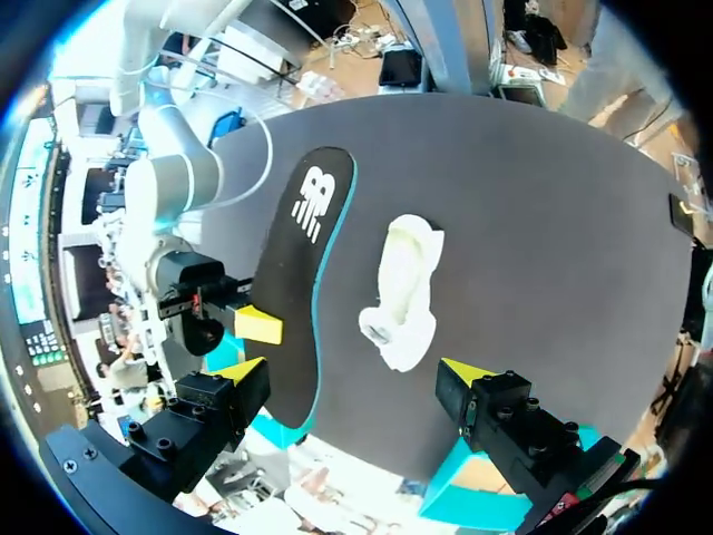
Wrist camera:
Length of the straight line joining the spot at column 243, row 118 and the spot at column 510, row 328 (cm)?
Answer: 248.3 cm
How far away does the spot at column 524, row 114 sit from the point where this was shot (cm)?
Answer: 29.4 cm
Does the spot at column 510, row 328 fall at a range of less than 20 cm from the camera?
Answer: no
